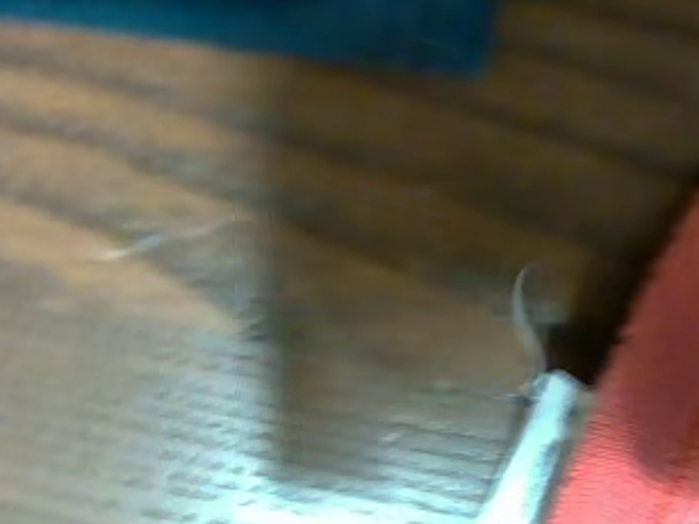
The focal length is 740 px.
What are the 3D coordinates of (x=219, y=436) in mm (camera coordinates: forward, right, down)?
(129, -22, 30)

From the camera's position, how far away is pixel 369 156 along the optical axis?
11.9cm

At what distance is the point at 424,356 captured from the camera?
0.122 m

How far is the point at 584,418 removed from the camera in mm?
119

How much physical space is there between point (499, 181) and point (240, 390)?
0.055 m

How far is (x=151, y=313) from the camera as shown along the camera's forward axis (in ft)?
0.418

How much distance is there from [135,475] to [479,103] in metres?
0.085

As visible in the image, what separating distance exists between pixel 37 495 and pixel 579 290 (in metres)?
0.100

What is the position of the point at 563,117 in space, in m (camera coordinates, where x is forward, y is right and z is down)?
(0.115, 0.034, -0.023)

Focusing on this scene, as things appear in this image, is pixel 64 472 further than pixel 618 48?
Yes

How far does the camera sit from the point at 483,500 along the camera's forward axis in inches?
4.88

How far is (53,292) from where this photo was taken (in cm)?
12.9

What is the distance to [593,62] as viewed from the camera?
0.113m

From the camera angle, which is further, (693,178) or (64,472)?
(64,472)

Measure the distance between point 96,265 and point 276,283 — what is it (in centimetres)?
3.0

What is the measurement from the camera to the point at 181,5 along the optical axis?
11.8 cm

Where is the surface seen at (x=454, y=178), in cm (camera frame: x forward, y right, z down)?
(11.8, 1.7, -1.3)

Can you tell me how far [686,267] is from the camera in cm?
11.3

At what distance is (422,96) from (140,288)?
5.6 cm

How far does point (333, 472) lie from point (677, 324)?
0.063 metres
